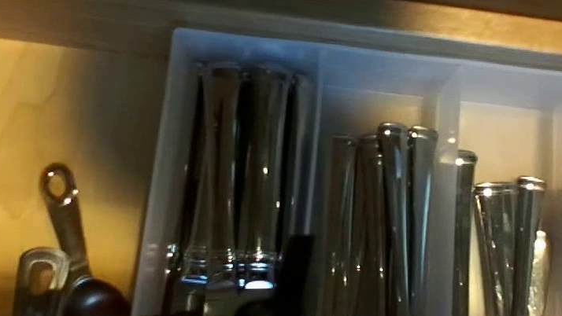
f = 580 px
Distance of the point at (477,162) from the lens?
A: 19 cm
B: 32 cm
C: 53 cm
D: 12 cm
B: 32 cm

What is the depth value of the point at (552,261)?
A: 30 cm
B: 59 cm
A: 30 cm

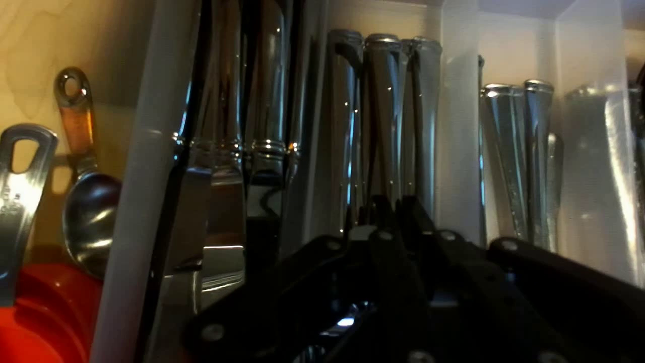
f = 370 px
Distance of the point at (136,286) from the lens?
A: 15 cm
B: 24 cm
A: 15 cm

What is the depth value of the point at (132,243)?
A: 15 cm
B: 23 cm
A: 15 cm

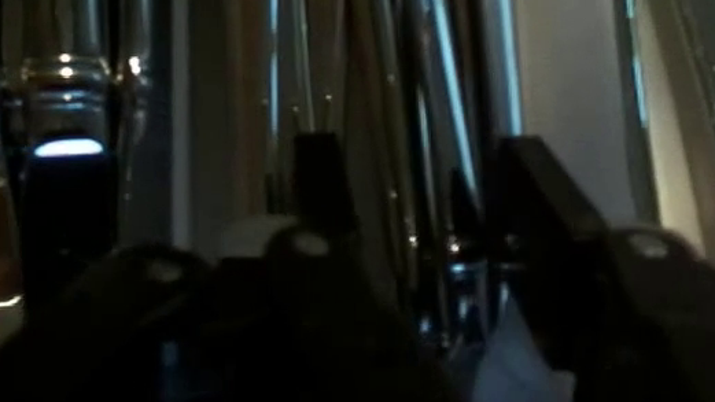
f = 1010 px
Distance of the point at (608,81) from the lens?
A: 10 cm
B: 19 cm
C: 36 cm
B: 19 cm

What is the depth value of the point at (66,41)?
A: 80 cm
B: 18 cm
C: 37 cm
D: 170 cm
B: 18 cm

